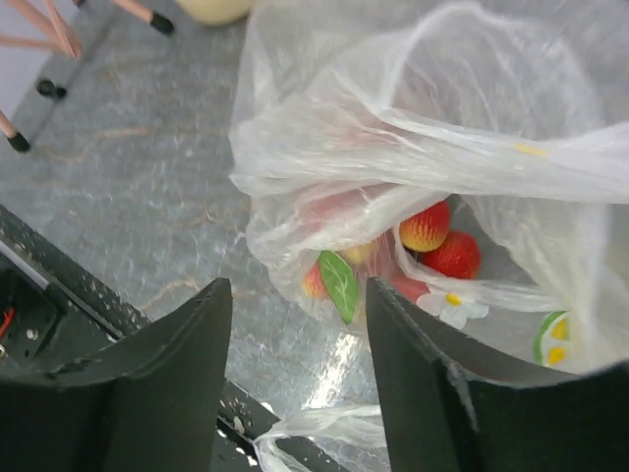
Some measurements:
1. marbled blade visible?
no
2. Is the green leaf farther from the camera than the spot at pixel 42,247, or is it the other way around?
spot at pixel 42,247
